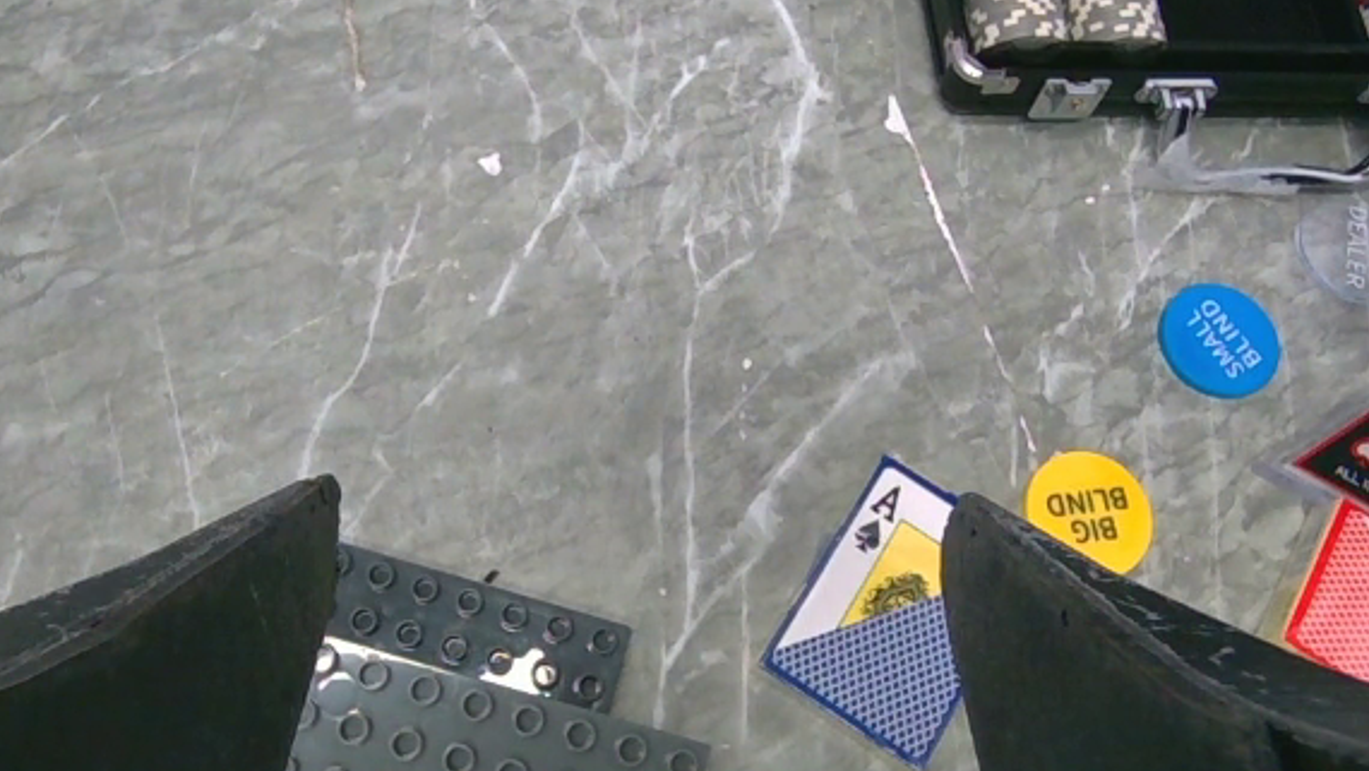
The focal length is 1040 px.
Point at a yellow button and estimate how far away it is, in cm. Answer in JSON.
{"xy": [1089, 500], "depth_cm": 39.7}
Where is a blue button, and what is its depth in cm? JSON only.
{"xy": [1216, 332], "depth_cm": 42.9}
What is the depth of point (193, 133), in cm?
42.5
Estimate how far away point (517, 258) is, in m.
0.418
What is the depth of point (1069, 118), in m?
0.459
